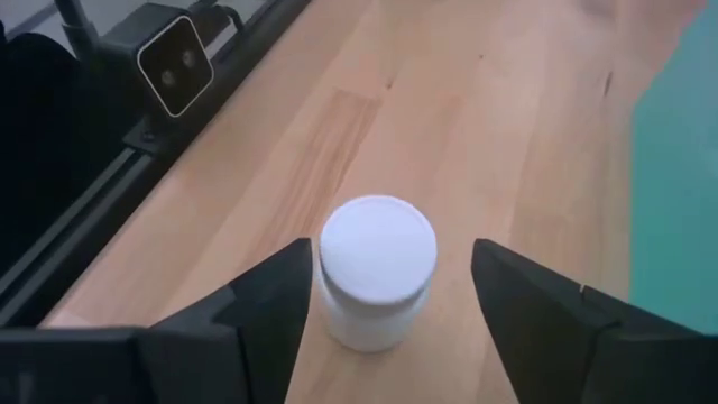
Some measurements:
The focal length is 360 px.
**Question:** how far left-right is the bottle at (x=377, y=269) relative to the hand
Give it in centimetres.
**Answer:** left by 0.5 centimeters

